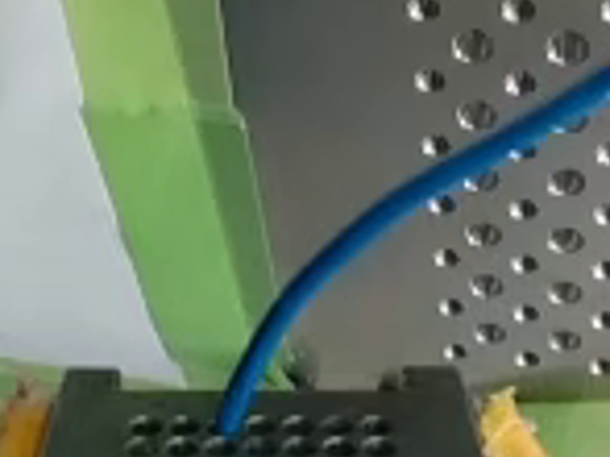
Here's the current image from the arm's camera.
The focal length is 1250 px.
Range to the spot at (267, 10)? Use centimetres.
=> 28.6 centimetres
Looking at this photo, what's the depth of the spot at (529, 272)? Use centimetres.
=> 33.1 centimetres
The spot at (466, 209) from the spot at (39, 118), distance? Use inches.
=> 4.5 inches
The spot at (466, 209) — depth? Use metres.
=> 0.318 metres
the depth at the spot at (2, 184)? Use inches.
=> 14.0 inches
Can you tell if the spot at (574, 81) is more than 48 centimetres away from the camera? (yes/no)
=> No
